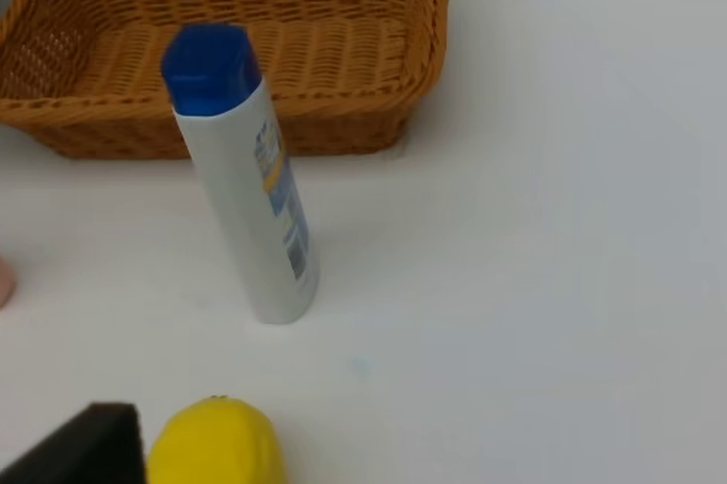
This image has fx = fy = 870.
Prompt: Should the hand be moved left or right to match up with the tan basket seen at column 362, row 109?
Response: Left

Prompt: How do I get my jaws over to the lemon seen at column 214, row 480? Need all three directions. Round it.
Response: Left by 9 cm; down by 16 cm; forward by 19 cm

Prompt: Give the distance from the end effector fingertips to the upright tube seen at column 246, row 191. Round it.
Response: 29 cm

